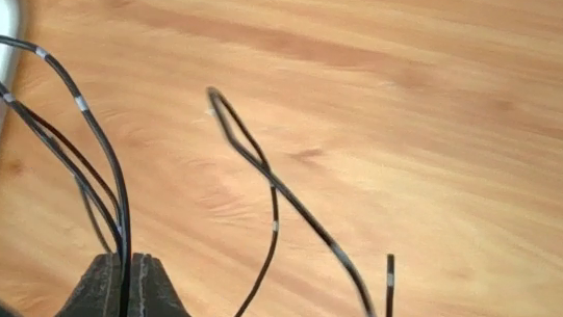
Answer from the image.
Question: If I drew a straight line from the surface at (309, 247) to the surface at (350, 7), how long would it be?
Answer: Somewhere around 0.146 m.

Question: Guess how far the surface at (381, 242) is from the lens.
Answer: The camera is 0.404 m from the surface at (381, 242).

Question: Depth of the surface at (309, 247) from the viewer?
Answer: Somewhere near 0.422 m.

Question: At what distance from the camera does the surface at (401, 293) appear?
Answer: The depth is 0.397 m.

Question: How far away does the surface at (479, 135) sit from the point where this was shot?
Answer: Roughly 0.387 m.

